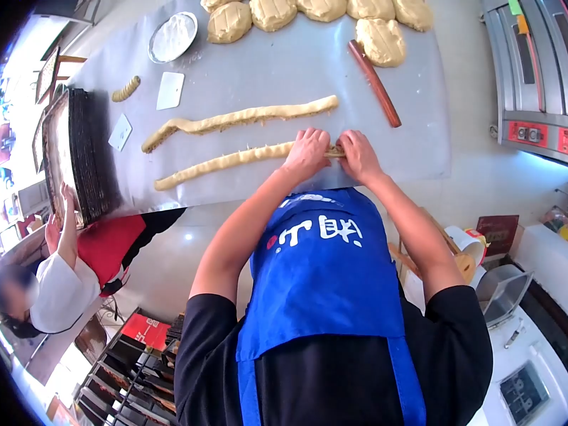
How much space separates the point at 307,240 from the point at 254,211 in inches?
4.61

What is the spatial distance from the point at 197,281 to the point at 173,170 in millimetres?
451

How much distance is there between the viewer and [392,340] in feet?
0.624

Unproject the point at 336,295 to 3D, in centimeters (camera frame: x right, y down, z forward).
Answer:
(6.2, 10.1, 24.9)

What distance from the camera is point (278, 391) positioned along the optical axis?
6.55 inches

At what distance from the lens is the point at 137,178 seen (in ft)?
2.159

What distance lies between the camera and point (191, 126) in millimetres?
563

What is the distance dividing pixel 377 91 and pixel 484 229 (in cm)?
176.7

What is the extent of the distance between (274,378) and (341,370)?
0.229 feet

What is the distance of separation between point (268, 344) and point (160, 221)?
1088 millimetres

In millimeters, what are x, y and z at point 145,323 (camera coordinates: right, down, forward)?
(-1540, 1192, 1809)

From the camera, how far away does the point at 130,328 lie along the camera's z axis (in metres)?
1.701

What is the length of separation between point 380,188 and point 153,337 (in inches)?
92.49

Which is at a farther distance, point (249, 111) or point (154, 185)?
point (154, 185)

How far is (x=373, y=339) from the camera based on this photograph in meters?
0.197

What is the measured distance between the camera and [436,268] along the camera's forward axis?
1.089 ft

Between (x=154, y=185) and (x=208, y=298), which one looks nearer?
(x=208, y=298)

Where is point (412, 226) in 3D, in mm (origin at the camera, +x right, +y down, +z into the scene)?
(271, 30, 408)

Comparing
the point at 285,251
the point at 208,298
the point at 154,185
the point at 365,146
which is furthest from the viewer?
the point at 154,185

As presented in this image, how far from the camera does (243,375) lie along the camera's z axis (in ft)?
0.636

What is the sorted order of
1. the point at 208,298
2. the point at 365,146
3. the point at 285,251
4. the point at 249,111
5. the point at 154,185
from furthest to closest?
the point at 154,185 > the point at 249,111 > the point at 365,146 > the point at 285,251 > the point at 208,298

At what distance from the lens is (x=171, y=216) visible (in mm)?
1155

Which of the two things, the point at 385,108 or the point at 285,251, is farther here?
the point at 385,108
